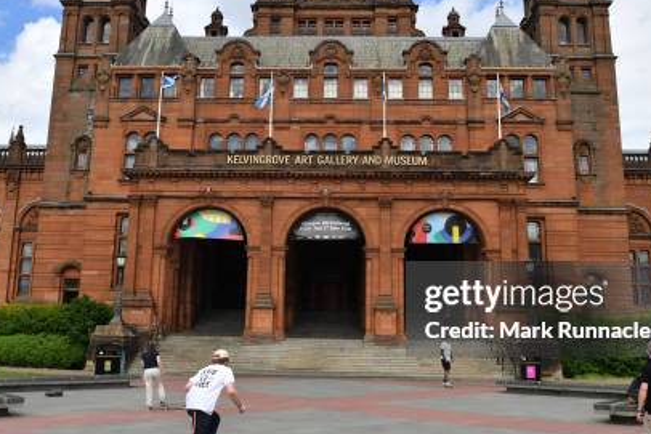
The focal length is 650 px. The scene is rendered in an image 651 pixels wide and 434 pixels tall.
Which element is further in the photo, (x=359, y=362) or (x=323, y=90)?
(x=323, y=90)

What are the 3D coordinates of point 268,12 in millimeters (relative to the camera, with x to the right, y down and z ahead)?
(-5022, -18081, 56609)

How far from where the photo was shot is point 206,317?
43.1 metres

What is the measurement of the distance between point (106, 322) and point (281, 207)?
11543mm

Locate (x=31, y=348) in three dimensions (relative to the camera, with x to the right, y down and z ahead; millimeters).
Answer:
(-14253, 6352, 31423)

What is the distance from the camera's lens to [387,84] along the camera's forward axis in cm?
4723

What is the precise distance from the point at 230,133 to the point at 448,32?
2656 cm

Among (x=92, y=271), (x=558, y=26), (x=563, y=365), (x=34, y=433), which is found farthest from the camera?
(x=558, y=26)

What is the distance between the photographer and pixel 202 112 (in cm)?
4689

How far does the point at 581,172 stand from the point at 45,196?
40194 millimetres

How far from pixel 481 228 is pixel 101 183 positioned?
2628cm

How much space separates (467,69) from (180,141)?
21360mm

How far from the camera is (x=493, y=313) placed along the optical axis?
116ft

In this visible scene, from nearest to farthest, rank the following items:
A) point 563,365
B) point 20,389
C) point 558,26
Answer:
point 20,389 < point 563,365 < point 558,26

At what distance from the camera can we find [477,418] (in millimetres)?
17054

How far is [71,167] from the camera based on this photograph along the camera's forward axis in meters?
49.2

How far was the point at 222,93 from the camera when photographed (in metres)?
47.1

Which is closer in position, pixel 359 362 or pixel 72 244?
pixel 359 362

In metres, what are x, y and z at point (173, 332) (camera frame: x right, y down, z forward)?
(-8.93, 6.78, 38.27)

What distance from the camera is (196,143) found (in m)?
46.4

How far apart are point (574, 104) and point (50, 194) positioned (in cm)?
4042

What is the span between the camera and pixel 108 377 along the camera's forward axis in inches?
985

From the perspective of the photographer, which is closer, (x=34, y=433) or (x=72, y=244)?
(x=34, y=433)
